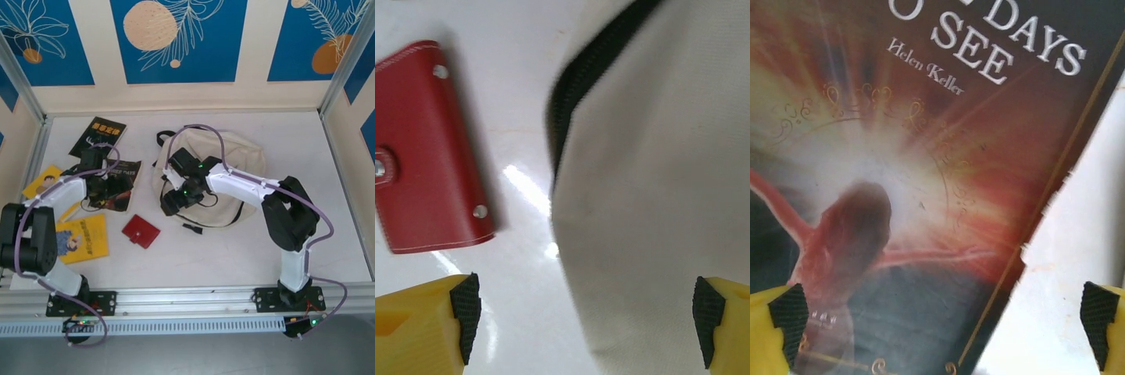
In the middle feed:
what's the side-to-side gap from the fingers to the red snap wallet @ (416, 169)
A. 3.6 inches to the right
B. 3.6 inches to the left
B

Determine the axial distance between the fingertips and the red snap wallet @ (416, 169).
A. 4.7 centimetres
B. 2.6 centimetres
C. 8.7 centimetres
C

